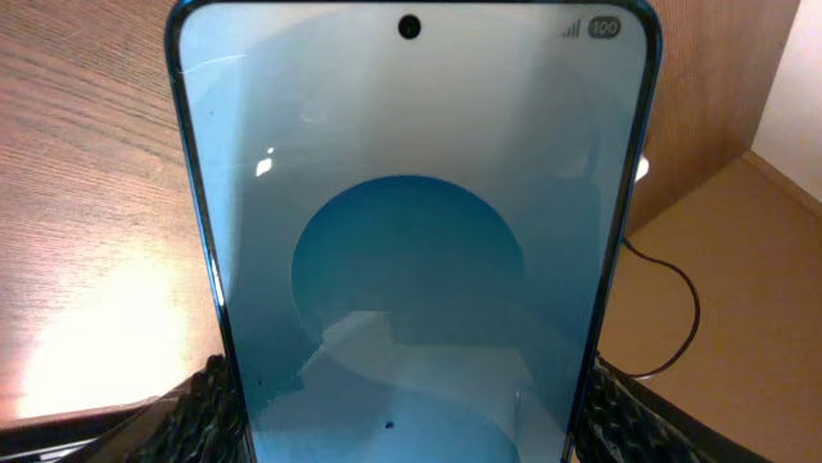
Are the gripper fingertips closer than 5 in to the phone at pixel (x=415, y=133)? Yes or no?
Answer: Yes.
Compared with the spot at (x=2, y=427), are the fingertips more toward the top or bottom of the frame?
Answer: Top.
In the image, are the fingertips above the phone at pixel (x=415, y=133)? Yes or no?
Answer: No.
